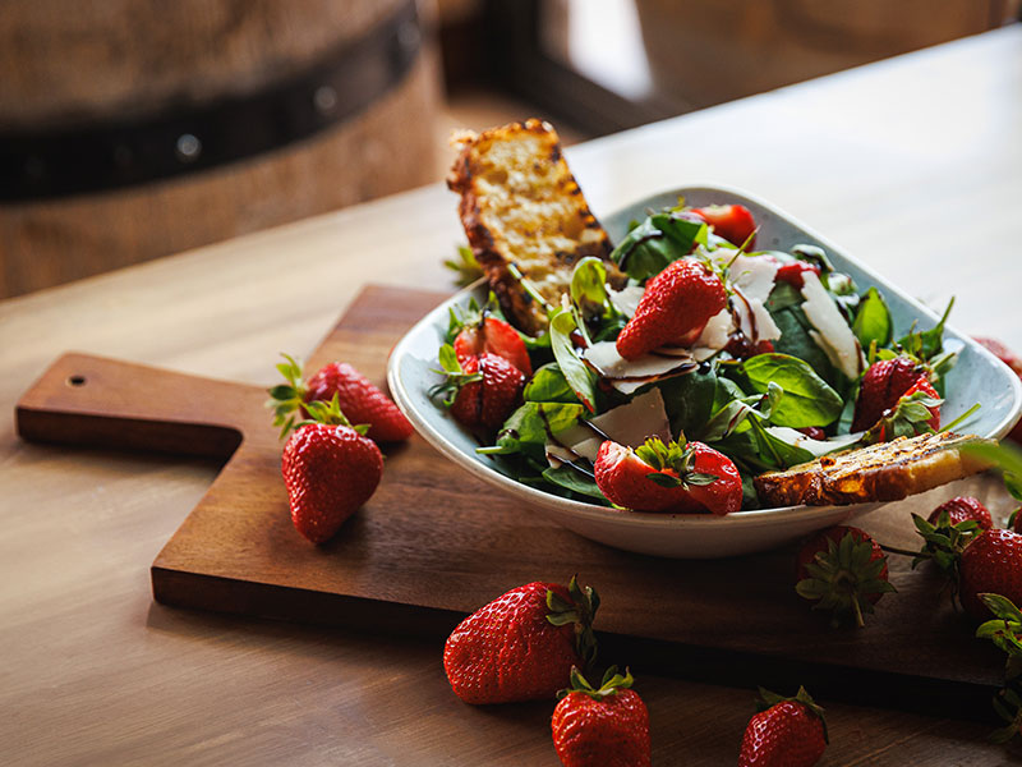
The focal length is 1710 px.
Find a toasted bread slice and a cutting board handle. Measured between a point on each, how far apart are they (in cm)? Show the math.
Toasted bread slice: at (871, 473), depth ≈ 53.3 cm
Cutting board handle: at (141, 409), depth ≈ 69.6 cm
Gap across the image ≈ 26.4 cm
Depth gap = 69.6 - 53.3 = 16.3 cm
Total distance = sqrt(gap across the image^2 + depth gap^2) = sqrt(26.4^2 + 16.3^2) = 31.0 cm
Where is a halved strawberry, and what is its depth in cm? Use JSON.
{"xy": [668, 477], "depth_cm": 53.9}
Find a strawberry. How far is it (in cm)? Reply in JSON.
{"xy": [521, 643], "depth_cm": 55.4}
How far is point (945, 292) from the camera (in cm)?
79.8
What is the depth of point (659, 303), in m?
0.589
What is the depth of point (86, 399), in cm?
70.3
